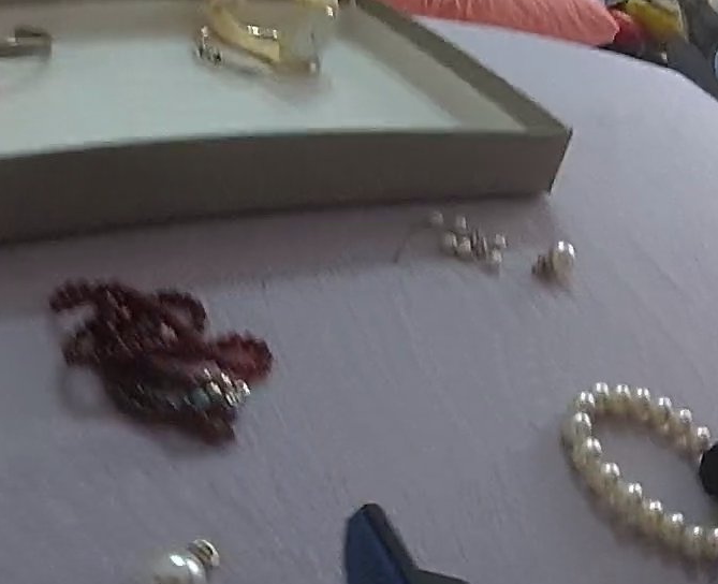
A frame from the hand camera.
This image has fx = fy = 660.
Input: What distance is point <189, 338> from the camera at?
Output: 174 millimetres
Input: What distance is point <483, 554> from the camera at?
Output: 156 millimetres
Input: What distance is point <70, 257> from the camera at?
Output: 195 millimetres
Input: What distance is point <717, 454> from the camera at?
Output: 194 millimetres
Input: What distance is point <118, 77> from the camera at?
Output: 300 millimetres
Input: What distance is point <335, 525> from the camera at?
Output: 151 millimetres
